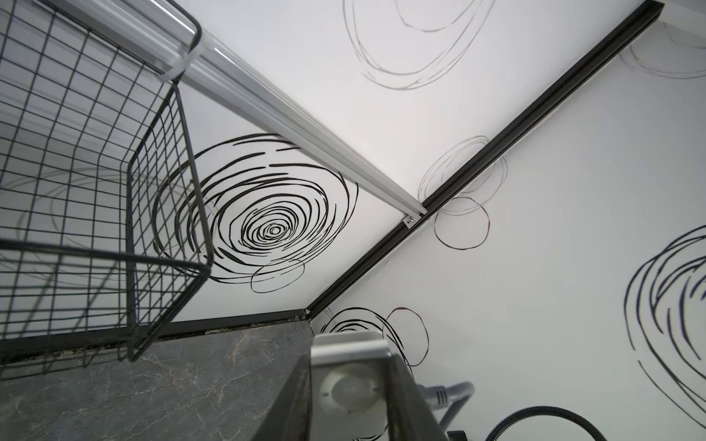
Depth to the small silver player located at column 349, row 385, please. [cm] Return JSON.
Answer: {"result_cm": 8.3}
